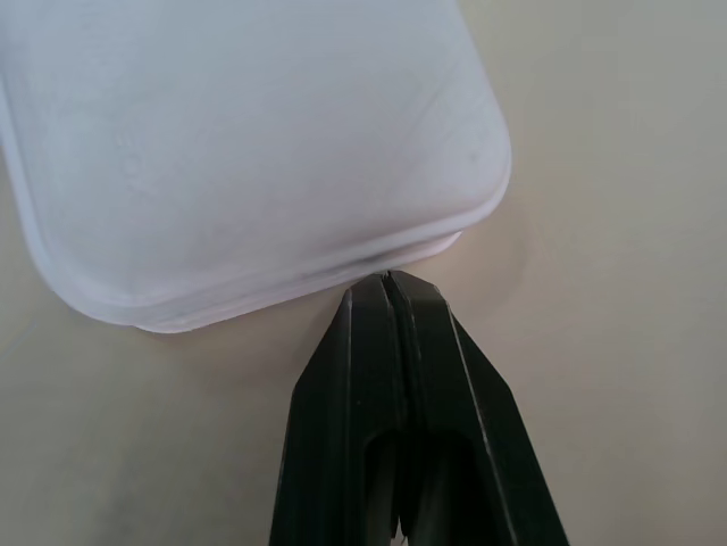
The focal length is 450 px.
<question>Quick one: depth of the point at (x=275, y=331)?
(A) 3cm
(B) 5cm
(C) 9cm</question>
<answer>(C)</answer>
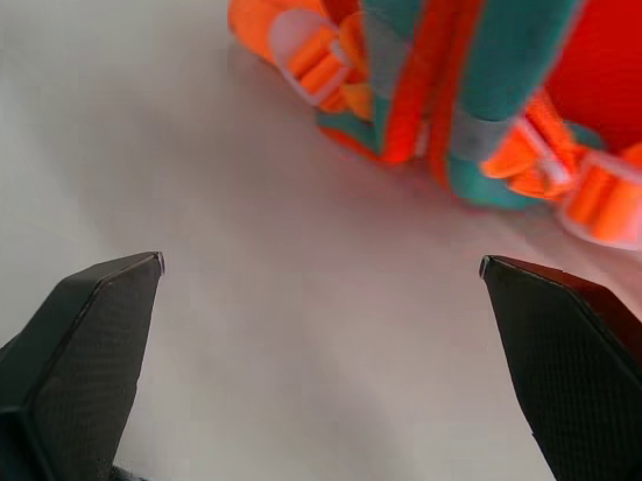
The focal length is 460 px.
<question>Quick one: depth of the point at (x=536, y=377)?
(A) 8cm
(B) 16cm
(C) 32cm</question>
<answer>(A)</answer>
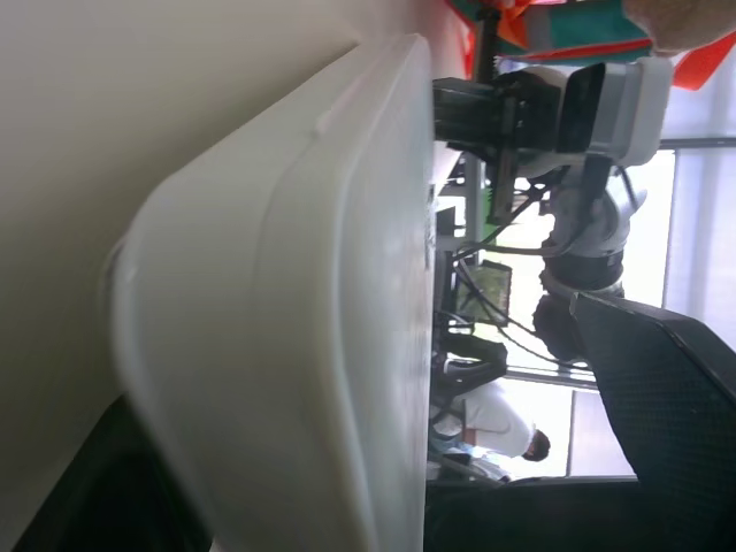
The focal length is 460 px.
<question>Quick one: depth of the point at (x=297, y=193)?
(A) 3cm
(B) 6cm</question>
<answer>(B)</answer>
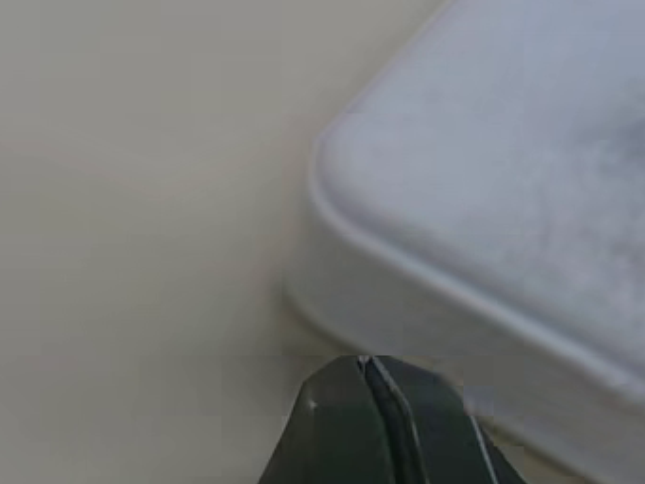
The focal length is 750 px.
<question>Quick one: depth of the point at (x=350, y=163)?
(A) 10cm
(B) 5cm</question>
<answer>(A)</answer>
